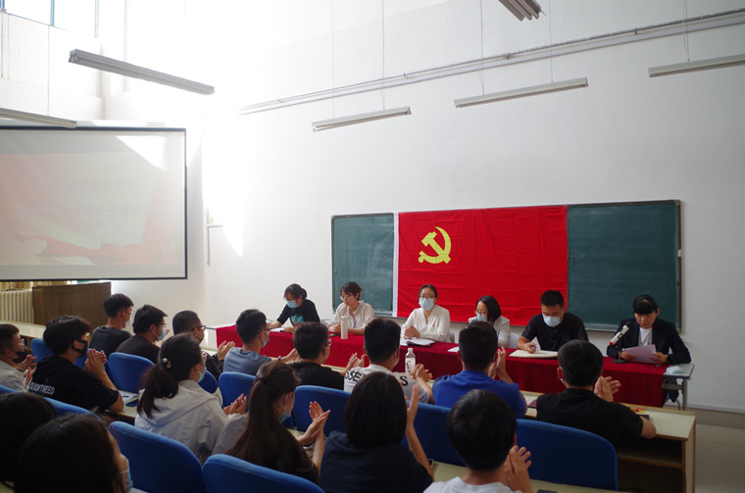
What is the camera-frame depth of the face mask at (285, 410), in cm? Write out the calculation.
Opposite edges: (287, 397), (281, 423)
Physical span across the view ≈ 9.9 cm
Apparent span = √((287 − 281)² + (423 − 397)²) = 27 px
Focal length ≈ 560 px
Distance = focal length × physical span ÷ apparent span = 560 × 9.9 ÷ 27 = 205.3 cm
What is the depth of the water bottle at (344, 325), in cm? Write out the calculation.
Opposite edges: (344, 314), (344, 339)
Physical span across the view ≈ 21.1 cm
Apparent span = 339 − 314 = 25 px
Distance = focal length × physical span ÷ apparent span = 560 × 21.1 ÷ 25 = 472.6 cm
